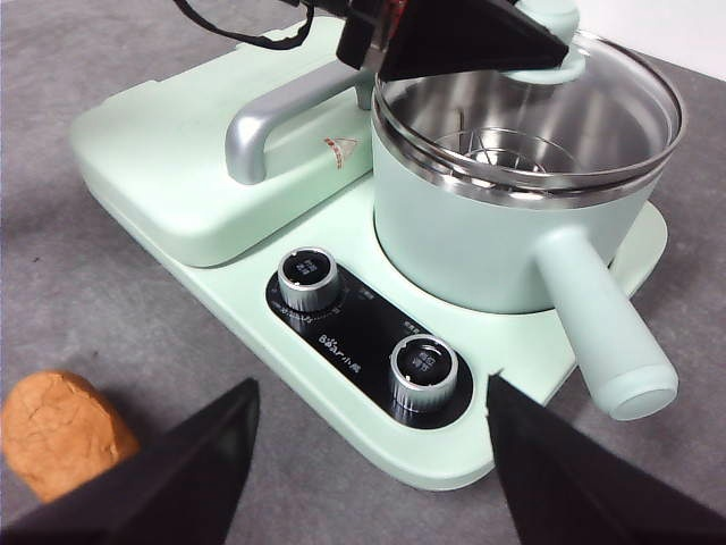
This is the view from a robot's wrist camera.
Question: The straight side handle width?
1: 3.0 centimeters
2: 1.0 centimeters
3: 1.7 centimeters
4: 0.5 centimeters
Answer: 1

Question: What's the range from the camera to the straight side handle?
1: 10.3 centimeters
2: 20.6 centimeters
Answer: 2

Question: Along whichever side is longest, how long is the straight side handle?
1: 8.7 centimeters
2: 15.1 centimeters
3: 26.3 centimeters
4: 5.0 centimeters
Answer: 1

